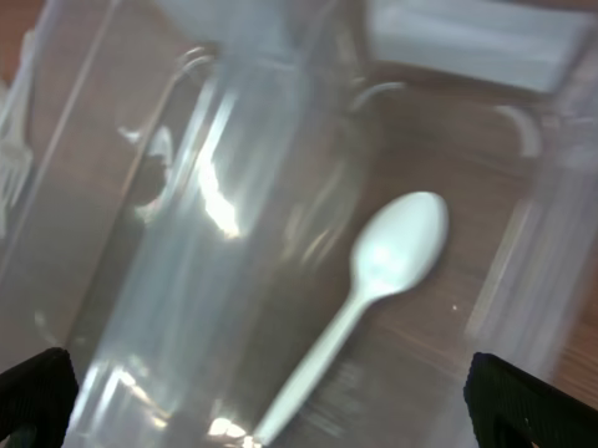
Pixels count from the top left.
Checking: how far is point [71, 131] from my camera right now, in centimetres? Format: JSON
Answer: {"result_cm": 32.3}
Straight-line distance, point [471, 386] to point [183, 275], in centimetres? Format: JSON
Answer: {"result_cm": 20.7}
From the camera, how far is point [183, 275], in centimetres? Format: JSON
Answer: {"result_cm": 26.7}
Which object, point [21, 156] or point [430, 128], has more distance to the camera? Format: JSON
Answer: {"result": "point [21, 156]"}
Estimate the real-world distance between point [71, 131] and point [430, 128]. Measure in centimetres. Format: JSON
Answer: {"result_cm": 28.0}
What's nearer the camera in this picture, point [209, 74] or point [521, 377]? Format: JSON
Answer: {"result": "point [521, 377]"}
